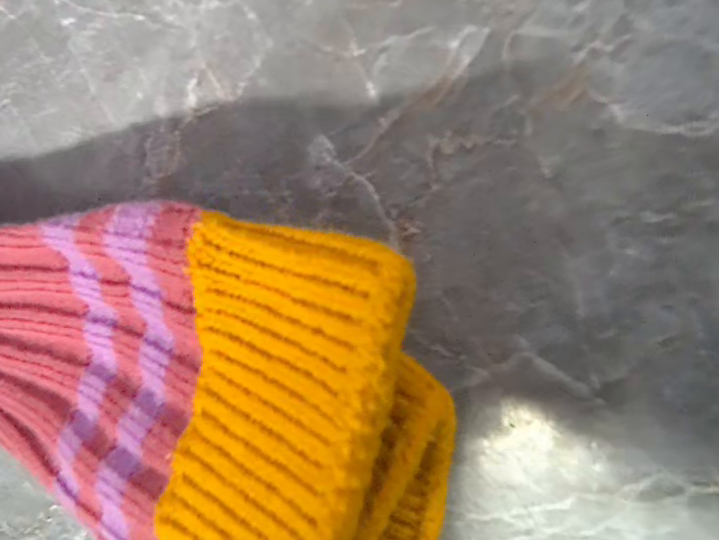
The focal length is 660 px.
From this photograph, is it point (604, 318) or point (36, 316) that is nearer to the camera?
point (604, 318)

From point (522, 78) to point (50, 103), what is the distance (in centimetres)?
11.2

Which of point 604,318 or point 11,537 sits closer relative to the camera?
point 604,318

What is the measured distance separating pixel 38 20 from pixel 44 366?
0.080 m

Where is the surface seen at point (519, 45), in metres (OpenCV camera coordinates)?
(0.026, -0.034, 0.108)

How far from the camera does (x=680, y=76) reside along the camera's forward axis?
0.100 m

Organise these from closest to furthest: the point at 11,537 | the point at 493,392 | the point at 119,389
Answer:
the point at 493,392, the point at 119,389, the point at 11,537

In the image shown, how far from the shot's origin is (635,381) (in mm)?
114

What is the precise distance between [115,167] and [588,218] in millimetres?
104

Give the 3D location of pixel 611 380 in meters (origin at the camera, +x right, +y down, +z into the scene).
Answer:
(0.043, 0.017, 0.116)

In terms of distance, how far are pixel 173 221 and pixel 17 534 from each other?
0.453ft

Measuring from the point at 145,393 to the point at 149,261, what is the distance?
28 mm

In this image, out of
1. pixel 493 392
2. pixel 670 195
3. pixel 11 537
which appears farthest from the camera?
pixel 11 537

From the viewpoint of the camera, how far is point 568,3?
10.4cm

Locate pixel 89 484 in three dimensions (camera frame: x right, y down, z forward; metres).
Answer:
(-0.064, 0.047, 0.152)

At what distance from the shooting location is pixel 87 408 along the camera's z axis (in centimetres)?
15.6

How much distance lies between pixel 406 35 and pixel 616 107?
0.120 ft

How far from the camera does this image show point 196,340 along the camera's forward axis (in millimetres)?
128

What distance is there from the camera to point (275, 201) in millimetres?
135

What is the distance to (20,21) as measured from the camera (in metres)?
0.152

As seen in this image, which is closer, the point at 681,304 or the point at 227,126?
the point at 681,304

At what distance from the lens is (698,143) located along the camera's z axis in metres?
0.102

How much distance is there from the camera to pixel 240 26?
0.128 metres
